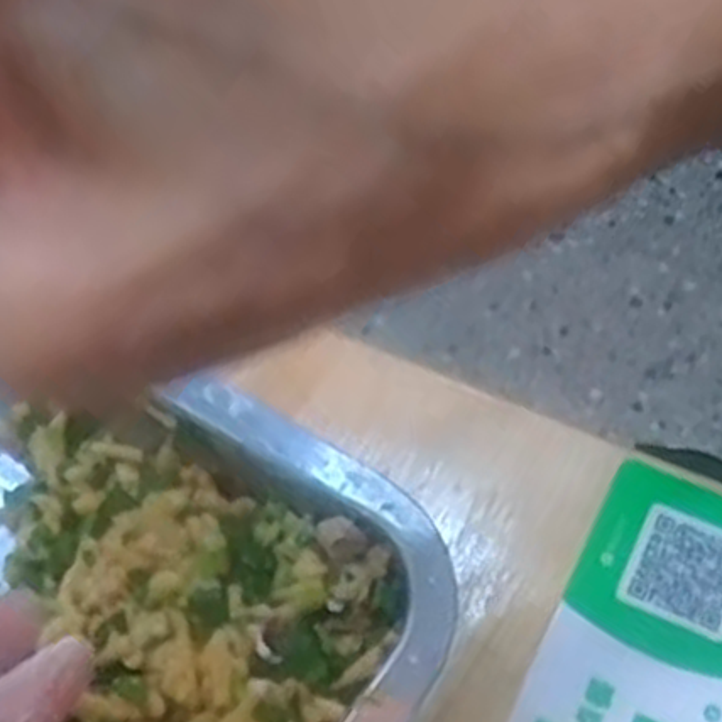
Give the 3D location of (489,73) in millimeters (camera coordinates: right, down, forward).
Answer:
(17, -39, 159)

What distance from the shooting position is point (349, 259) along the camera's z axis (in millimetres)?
151

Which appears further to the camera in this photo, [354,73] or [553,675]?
[553,675]

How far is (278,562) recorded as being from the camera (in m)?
0.309

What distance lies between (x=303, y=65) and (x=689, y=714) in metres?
0.233

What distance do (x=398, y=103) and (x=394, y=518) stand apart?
0.164 m

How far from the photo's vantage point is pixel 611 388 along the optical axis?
1187 mm

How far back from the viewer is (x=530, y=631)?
32.5 centimetres

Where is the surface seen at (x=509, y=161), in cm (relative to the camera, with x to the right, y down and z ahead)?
(2.1, -2.8, 16.5)

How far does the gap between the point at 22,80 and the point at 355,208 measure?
40mm

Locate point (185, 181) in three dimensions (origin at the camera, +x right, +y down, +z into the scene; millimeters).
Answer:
(-20, -21, 140)

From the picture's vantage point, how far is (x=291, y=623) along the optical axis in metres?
0.298

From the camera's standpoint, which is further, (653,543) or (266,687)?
(653,543)

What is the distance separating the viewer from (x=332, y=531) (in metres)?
0.301

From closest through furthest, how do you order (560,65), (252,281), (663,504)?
(252,281), (560,65), (663,504)

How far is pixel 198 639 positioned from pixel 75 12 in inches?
7.55

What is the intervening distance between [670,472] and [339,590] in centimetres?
11.4

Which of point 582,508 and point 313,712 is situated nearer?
point 313,712

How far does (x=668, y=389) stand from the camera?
118.8cm

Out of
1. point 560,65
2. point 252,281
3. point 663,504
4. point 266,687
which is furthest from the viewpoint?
point 663,504

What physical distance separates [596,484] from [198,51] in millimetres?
238

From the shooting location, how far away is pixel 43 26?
132 mm

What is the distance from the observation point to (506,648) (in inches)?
12.75
